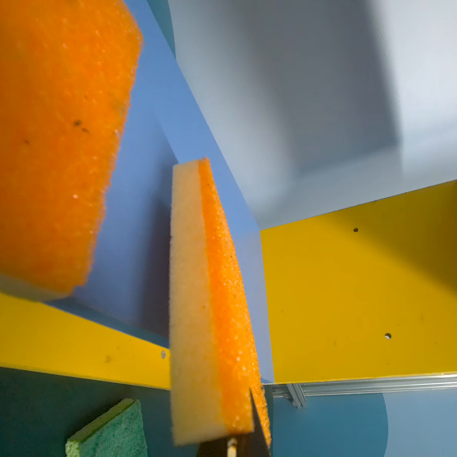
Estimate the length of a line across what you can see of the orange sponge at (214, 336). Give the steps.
True size ≈ 10.3 cm
Edges: (202, 159), (221, 436)
Apparent size = √((221 - 202)² + (436 - 159)²) = 278 px
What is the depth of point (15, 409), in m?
0.179
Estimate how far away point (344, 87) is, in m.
0.335
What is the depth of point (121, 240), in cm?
10.6
